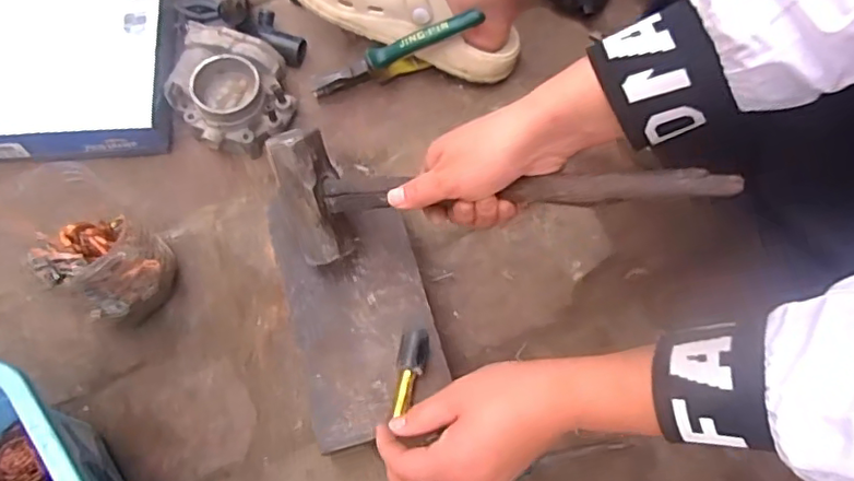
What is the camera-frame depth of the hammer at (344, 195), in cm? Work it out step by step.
Edges: (300, 247), (740, 175)
Actual size across the line of sight ≈ 31.5 cm
Size in the image = √((740 - 300)² + (247 - 175)²) = 446 px
Focal length ≈ 620 px
Distance from the camera = focal length × actual size / size in the image = 620 × 31.5 / 446 = 43.8 cm
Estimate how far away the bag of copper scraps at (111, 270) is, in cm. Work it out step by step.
Edges: (29, 264), (178, 264)
Actual size across the line of sight ≈ 12.9 cm
Size in the image = 178 - 29 = 149 px
Distance from the camera = focal length × actual size / size in the image = 620 × 12.9 / 149 = 53.7 cm
